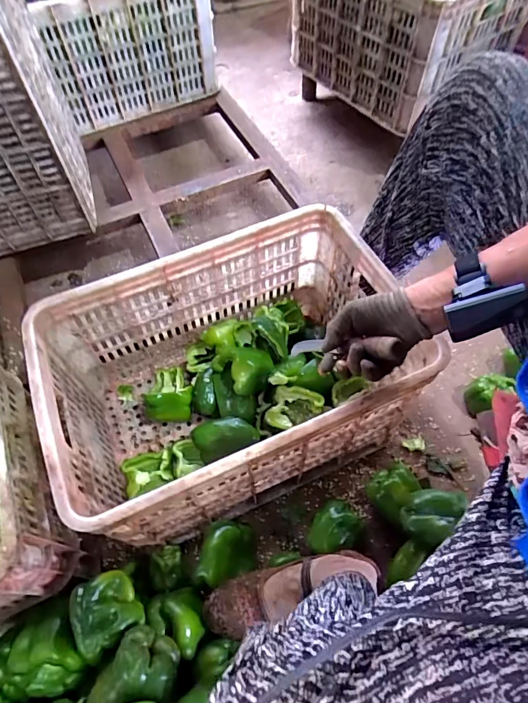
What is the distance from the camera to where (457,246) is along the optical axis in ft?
1.764

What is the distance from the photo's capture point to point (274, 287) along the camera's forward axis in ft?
2.664

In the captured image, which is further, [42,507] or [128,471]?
[128,471]

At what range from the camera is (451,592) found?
28.6cm

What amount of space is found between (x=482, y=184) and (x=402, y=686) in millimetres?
458

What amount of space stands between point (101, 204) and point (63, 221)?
412 millimetres

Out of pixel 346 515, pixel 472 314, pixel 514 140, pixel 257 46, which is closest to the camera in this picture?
pixel 472 314

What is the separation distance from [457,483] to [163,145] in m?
1.127

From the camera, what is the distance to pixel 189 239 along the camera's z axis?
3.486 feet

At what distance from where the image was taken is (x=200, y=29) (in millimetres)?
1055

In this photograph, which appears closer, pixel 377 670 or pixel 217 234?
pixel 377 670

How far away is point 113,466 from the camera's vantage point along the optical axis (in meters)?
0.714

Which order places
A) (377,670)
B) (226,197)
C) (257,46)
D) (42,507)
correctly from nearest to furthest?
(377,670), (42,507), (226,197), (257,46)

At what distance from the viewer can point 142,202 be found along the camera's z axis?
37.58 inches

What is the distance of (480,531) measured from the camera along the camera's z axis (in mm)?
340

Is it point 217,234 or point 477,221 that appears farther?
point 217,234

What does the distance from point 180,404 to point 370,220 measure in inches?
17.65

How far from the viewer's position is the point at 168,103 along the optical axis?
3.663 ft

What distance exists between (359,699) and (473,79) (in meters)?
0.549

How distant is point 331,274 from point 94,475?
20.53 inches

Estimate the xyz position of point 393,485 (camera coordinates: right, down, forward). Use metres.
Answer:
(0.202, 0.210, 0.661)

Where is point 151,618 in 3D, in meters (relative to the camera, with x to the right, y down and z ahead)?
(-0.154, 0.366, 0.559)

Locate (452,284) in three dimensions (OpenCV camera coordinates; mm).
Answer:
(191, -68, 437)
